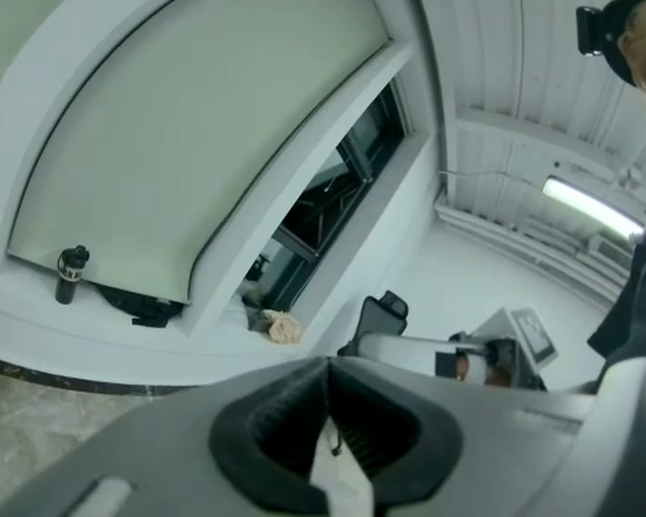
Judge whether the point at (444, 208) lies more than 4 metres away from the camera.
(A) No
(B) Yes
(A) No
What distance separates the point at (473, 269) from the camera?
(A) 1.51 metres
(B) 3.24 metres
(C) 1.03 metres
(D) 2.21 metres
(D) 2.21 metres
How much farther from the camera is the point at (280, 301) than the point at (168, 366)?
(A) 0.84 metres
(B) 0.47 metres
(A) 0.84 metres
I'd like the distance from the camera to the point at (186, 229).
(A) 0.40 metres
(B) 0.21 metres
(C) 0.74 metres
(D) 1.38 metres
(C) 0.74 metres
